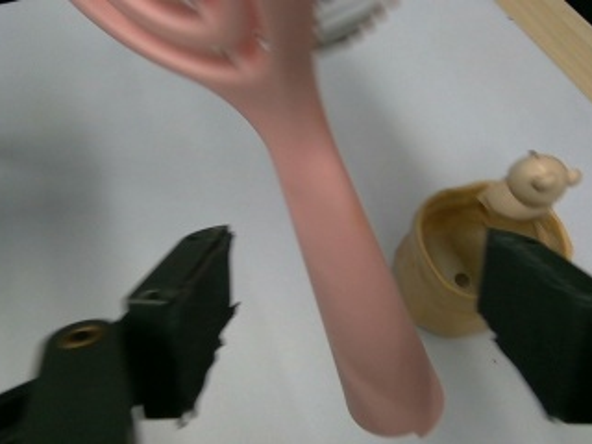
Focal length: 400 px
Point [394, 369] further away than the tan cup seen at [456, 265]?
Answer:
no
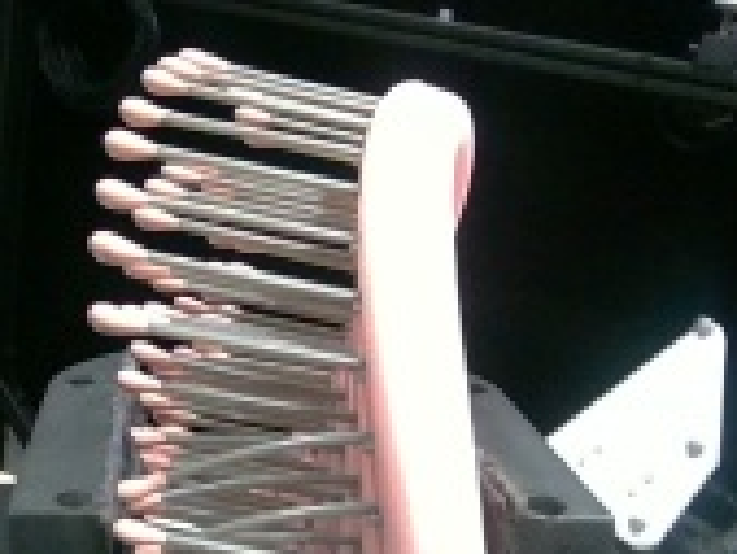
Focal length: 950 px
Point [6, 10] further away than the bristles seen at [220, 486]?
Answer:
yes
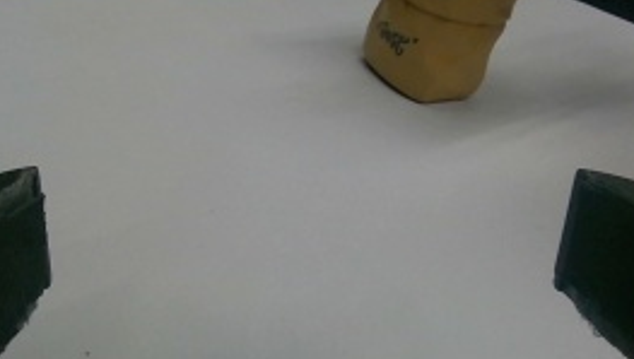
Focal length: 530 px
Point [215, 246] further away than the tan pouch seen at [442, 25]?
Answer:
no
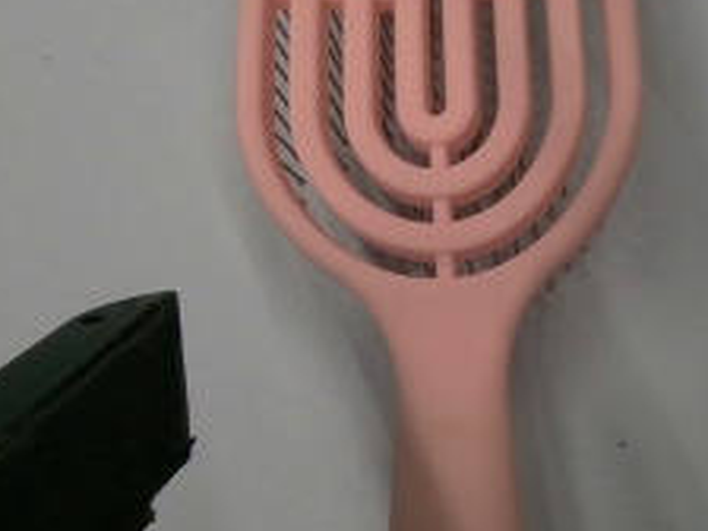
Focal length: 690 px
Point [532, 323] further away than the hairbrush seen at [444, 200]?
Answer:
yes
